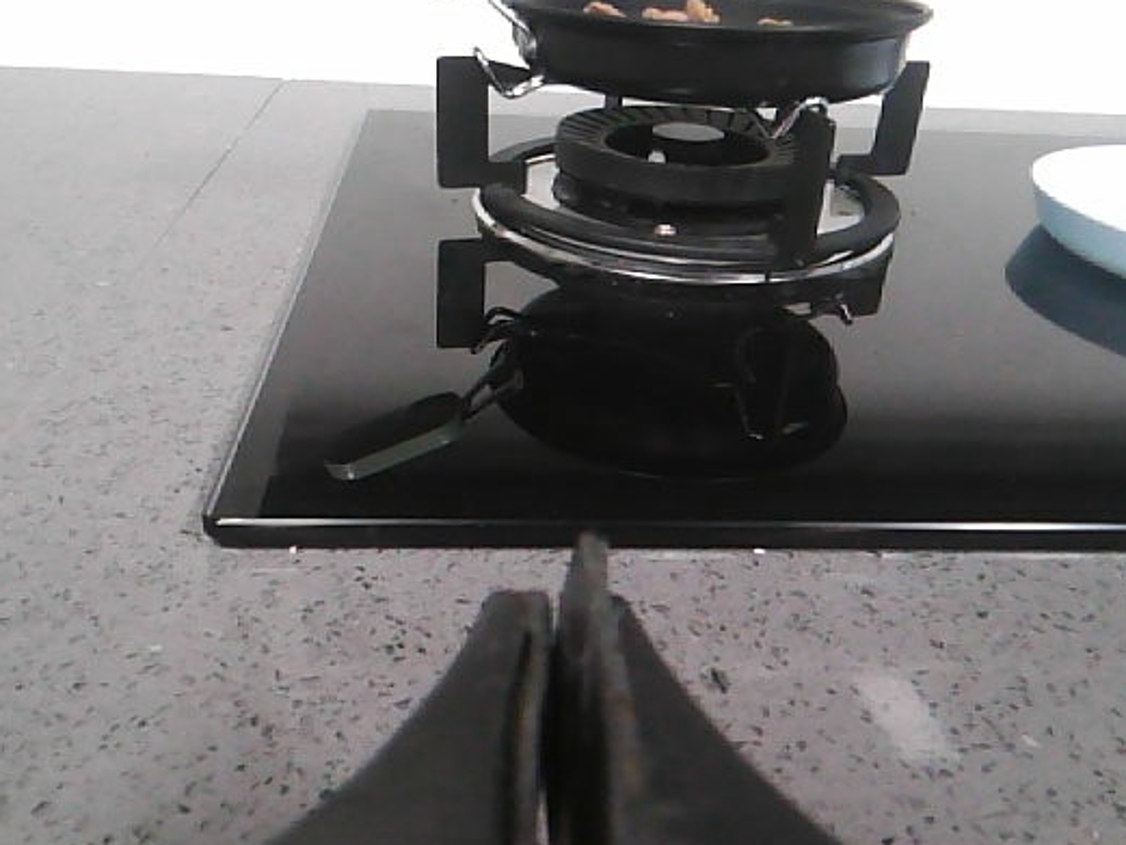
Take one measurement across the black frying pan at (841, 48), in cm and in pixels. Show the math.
True size ≈ 13.1 cm
Edge pixels: (532, 32), (904, 52)
Size in pixels = sqrt((904 - 532)^2 + (52 - 32)^2) = 373 px
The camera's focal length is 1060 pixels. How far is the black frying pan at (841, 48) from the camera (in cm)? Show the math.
Depth = focal length * true size / size in pixels = 1060 * 13.1 / 373 = 37.2 cm
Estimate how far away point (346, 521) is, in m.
0.24
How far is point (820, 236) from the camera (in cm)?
40.8
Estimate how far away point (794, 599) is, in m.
0.23
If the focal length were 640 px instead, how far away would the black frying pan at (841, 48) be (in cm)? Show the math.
Depth = focal length * true size / size in pixels = 640 * 13.1 / 373 = 22.5 cm
